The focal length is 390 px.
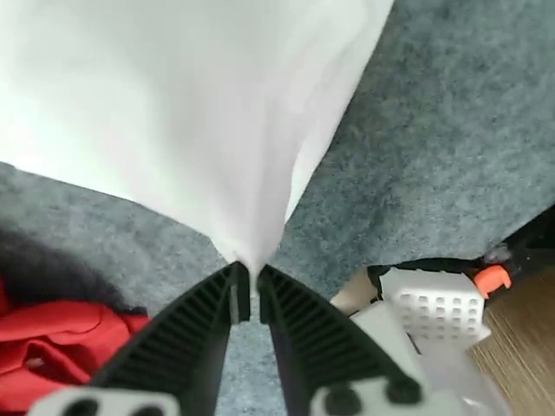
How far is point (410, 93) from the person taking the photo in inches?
6.06

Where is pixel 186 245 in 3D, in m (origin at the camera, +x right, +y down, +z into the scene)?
(-0.041, 0.017, 0.178)

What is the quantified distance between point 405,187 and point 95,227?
0.137 metres

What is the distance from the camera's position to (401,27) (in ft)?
0.455

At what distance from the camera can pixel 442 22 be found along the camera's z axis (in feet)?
0.461

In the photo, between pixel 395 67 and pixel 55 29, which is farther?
pixel 395 67

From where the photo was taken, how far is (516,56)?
153mm

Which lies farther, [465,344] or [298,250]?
[465,344]

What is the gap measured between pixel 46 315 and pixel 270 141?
10.8 centimetres

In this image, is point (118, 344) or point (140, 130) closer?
point (140, 130)

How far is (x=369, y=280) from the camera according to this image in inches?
8.41

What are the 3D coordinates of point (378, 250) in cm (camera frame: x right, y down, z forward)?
(5.2, 2.1, 20.0)

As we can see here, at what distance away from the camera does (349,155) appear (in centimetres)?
16.5

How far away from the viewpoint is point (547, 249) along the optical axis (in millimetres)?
217

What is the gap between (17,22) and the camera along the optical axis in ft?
0.368

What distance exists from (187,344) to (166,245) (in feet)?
0.291

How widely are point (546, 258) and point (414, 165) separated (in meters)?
0.114

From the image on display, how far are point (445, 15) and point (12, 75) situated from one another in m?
0.145

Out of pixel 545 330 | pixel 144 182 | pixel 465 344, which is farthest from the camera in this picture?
pixel 545 330

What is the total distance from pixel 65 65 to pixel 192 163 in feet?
0.160

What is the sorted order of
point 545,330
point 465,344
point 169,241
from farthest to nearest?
point 545,330 > point 465,344 > point 169,241

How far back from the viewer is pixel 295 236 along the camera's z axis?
0.611ft

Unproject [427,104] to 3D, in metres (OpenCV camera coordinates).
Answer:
(0.061, -0.042, 0.158)
